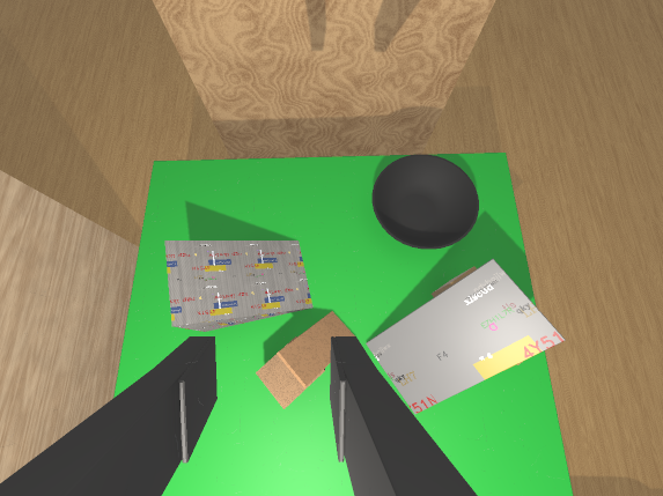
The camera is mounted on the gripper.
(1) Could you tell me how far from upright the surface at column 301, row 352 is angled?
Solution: 44 deg
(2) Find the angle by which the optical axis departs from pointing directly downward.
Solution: 18 deg
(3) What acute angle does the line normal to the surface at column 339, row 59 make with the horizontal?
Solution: 0 deg
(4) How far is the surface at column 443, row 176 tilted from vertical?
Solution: 34 deg
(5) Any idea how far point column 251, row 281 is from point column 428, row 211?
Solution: 29.2 cm
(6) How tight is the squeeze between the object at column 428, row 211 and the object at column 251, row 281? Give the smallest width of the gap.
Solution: 12.4 cm
